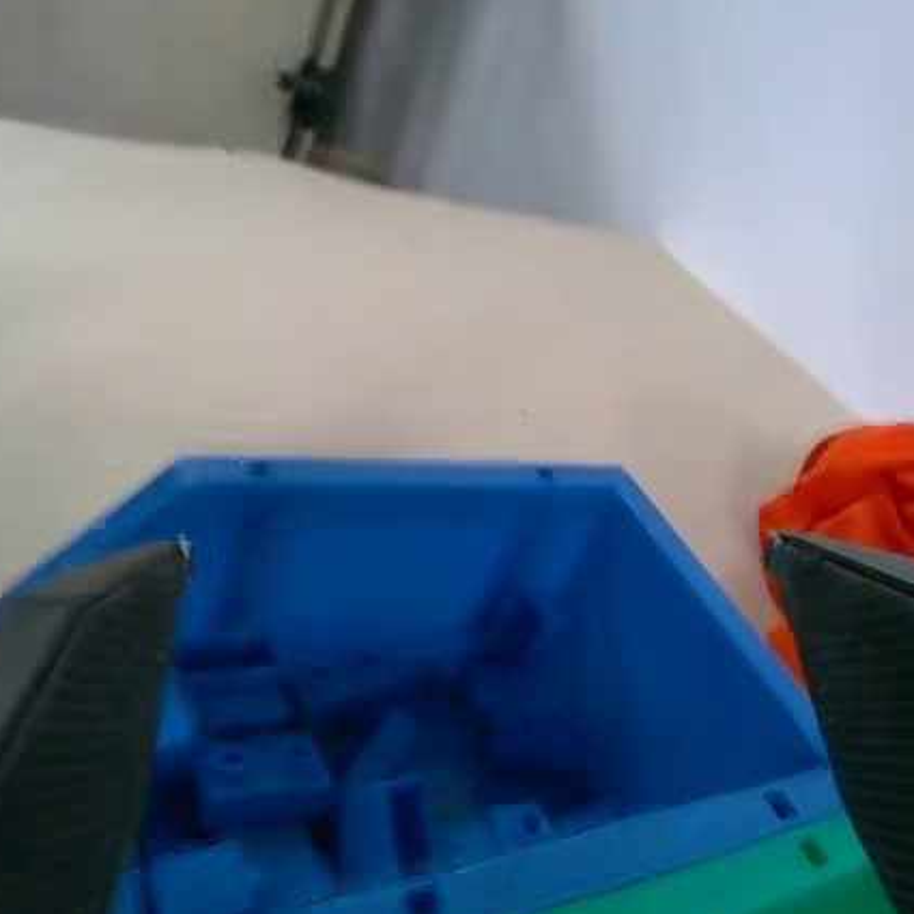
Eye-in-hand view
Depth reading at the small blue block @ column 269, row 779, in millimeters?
197
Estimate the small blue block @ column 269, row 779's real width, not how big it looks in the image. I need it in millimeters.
19
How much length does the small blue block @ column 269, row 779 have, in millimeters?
31
